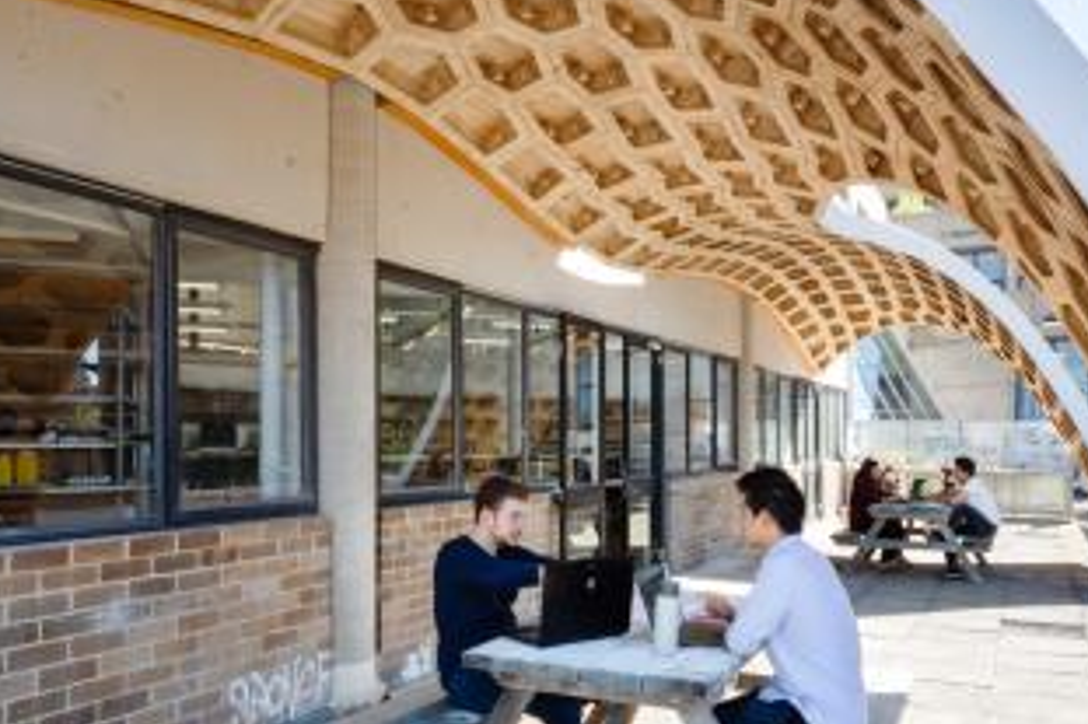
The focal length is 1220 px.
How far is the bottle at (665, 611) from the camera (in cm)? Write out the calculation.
Edges: (667, 578), (667, 653)
True span ≈ 28.9 cm
Span in the image = 653 - 578 = 75 px
Depth = focal length · true span / span in the image = 1220 · 28.9 / 75 = 470.1 cm
